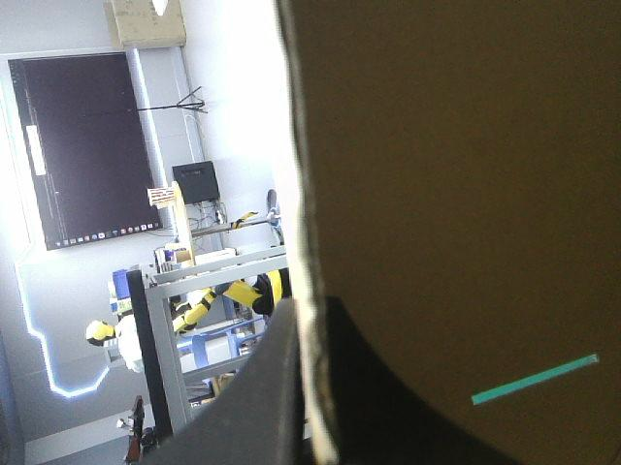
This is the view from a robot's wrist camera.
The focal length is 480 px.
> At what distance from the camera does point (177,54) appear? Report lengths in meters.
6.245
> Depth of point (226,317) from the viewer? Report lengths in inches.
239.4
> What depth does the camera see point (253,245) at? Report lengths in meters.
6.118
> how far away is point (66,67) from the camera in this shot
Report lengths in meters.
5.613
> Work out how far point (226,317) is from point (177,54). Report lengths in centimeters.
344.6
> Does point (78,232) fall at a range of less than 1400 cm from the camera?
Yep
